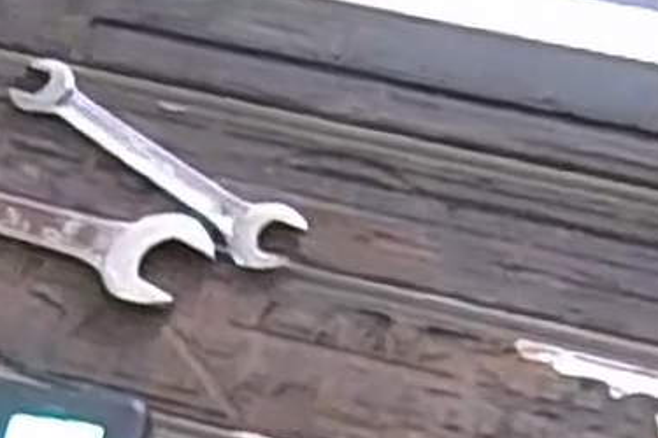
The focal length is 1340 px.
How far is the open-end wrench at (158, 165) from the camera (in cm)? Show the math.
Edges: (12, 88), (286, 262)
True size across the view: about 17.4 cm
Size in the image = sqrt((286 - 12)^2 + (262 - 88)^2) = 325 px
Distance from the camera = focal length * true size / size in the image = 1340 * 17.4 / 325 = 71.7 cm
